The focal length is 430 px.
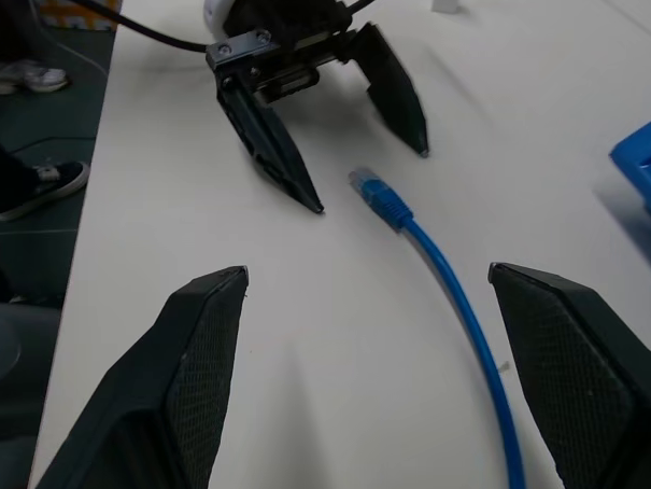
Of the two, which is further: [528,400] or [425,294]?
[425,294]

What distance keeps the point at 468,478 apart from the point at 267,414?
6.6cm

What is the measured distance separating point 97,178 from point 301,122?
0.106 m

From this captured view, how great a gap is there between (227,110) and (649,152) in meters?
0.182

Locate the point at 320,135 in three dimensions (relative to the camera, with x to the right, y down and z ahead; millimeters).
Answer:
(-3, -57, 221)

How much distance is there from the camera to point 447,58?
265 millimetres

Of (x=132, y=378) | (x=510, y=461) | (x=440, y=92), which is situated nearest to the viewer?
(x=132, y=378)

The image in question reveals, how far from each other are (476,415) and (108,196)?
0.181 metres

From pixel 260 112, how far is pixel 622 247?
0.561ft

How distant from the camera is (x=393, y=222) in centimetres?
18.9

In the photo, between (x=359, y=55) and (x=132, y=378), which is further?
(x=359, y=55)

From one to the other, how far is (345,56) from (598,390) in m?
0.210

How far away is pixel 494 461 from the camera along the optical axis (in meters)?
0.133

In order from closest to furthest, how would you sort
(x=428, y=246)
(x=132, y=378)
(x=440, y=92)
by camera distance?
(x=132, y=378) → (x=428, y=246) → (x=440, y=92)

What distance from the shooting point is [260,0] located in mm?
186

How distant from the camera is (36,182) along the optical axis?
3.610 ft

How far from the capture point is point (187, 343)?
0.217 feet

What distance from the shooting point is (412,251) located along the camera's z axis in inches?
7.16

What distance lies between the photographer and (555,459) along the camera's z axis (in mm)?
76

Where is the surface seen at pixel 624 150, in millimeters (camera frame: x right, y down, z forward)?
(124, -39, 173)

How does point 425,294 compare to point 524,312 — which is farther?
point 425,294

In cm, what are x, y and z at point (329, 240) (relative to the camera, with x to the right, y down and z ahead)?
(0.2, -0.1, 18.3)

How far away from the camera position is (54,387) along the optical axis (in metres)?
0.149
